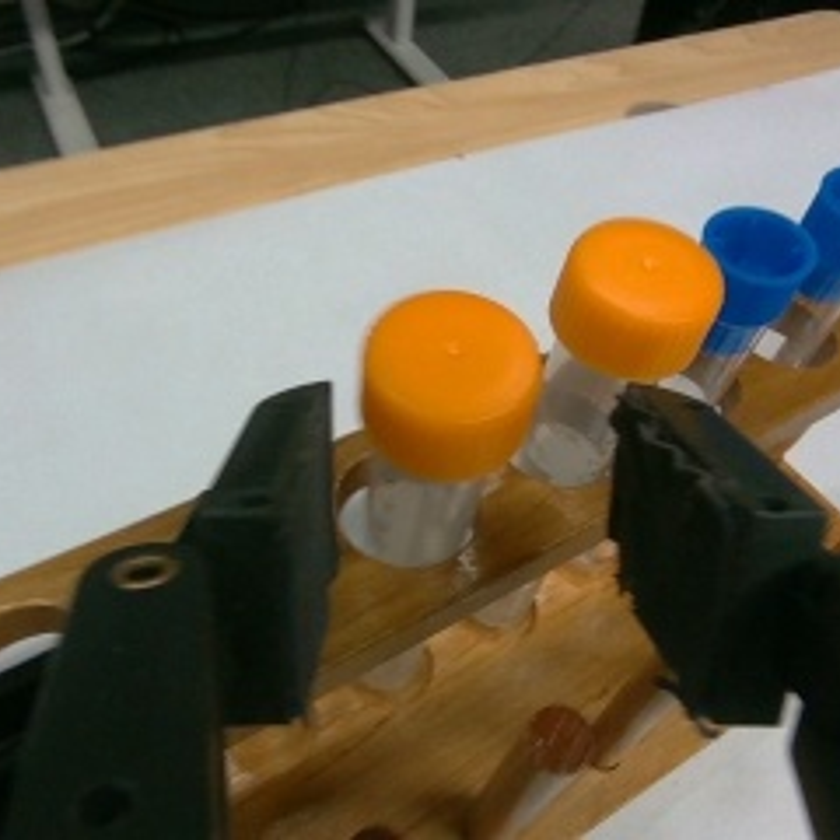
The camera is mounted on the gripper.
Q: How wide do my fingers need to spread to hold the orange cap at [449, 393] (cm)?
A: approximately 1.9 cm
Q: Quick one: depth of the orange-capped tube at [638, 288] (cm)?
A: approximately 8.5 cm
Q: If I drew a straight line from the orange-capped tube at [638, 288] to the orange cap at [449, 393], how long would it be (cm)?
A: approximately 2.5 cm
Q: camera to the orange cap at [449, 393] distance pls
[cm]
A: approximately 8.3 cm
